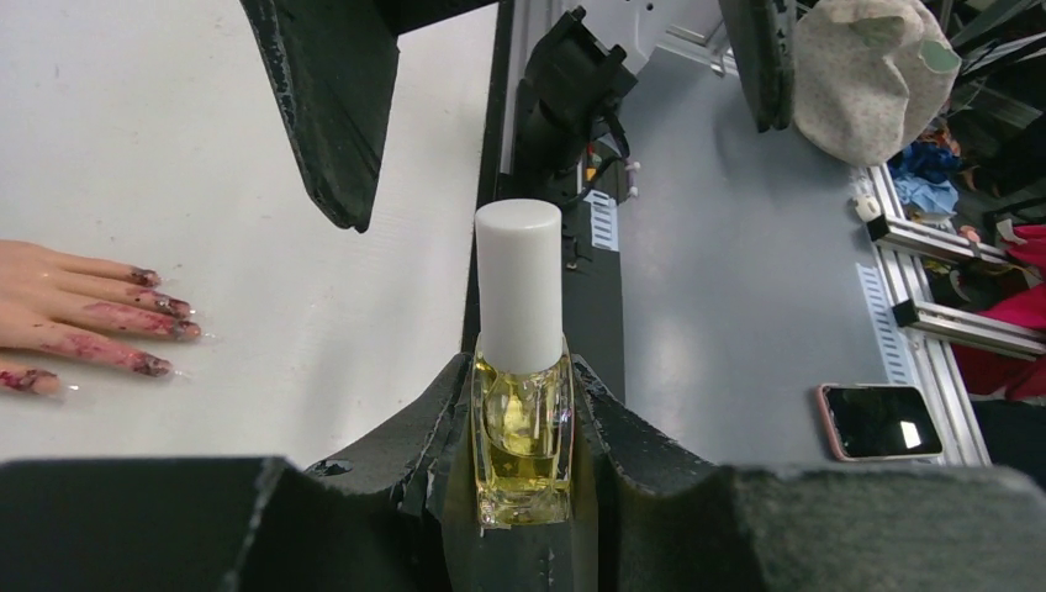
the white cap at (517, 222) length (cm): 4
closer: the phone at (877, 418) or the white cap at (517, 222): white cap
